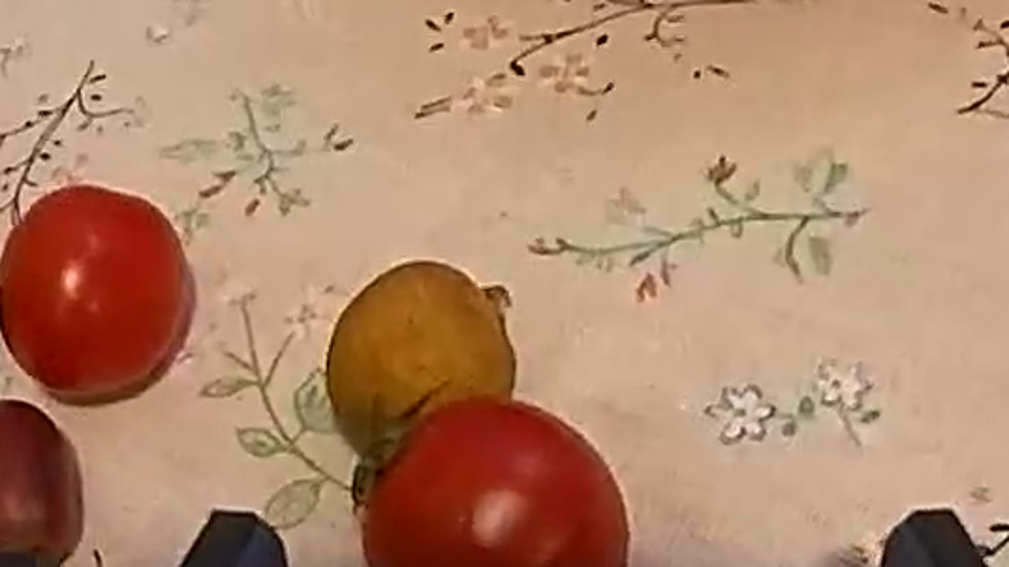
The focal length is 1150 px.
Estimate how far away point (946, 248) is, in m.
0.174
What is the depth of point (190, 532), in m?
0.158
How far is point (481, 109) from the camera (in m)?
0.210
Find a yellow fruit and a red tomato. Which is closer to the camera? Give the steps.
Yellow fruit: pixel (419, 352), depth ≈ 14.9 cm
Red tomato: pixel (496, 530), depth ≈ 12.4 cm
Depths: 12.4 < 14.9
Closer: red tomato
